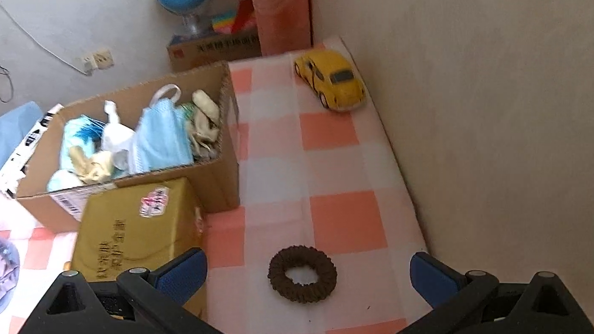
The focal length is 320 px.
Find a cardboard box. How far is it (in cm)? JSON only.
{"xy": [187, 52], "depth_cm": 94.0}
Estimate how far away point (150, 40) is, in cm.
108.8
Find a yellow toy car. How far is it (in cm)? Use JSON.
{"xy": [326, 71], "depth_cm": 32.9}
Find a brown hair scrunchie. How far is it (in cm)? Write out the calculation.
Position in the image: (293, 257)
Opposite edges: (268, 269), (336, 279)
Span in pixels = √((336 - 268)² + (279 - 269)²) = 69 px
True span ≈ 4.7 cm
Depth = focal length × true span / span in pixels = 320 × 4.7 / 69 = 21.8 cm
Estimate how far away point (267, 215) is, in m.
0.26
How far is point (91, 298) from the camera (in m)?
0.07
